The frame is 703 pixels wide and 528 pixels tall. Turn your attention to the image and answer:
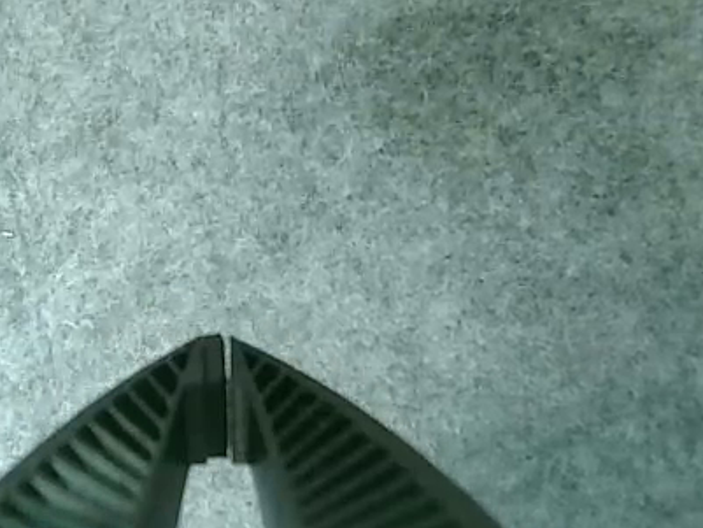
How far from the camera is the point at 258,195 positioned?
234mm

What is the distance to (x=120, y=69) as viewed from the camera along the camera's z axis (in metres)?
0.23

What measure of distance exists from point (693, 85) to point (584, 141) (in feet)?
0.10

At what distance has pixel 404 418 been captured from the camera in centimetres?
23.6

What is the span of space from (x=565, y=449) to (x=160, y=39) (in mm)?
167

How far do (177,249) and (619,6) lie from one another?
0.14m

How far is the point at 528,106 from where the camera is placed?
22.7 centimetres

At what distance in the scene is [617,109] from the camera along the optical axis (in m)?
0.23

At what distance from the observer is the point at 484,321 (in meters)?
0.23

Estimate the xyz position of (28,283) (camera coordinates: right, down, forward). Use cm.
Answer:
(-10.0, 0.6, 23.9)

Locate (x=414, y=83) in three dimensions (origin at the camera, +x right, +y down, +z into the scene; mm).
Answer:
(18, -52, 228)

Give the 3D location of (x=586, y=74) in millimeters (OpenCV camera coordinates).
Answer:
(65, -53, 226)

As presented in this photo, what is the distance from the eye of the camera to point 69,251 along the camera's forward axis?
23.8cm

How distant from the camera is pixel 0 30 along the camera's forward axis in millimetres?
232

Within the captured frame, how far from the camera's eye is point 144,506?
92 millimetres

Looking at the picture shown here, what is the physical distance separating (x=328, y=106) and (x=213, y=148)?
37mm

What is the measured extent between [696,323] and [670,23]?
0.08 metres

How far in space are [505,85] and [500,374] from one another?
82 millimetres
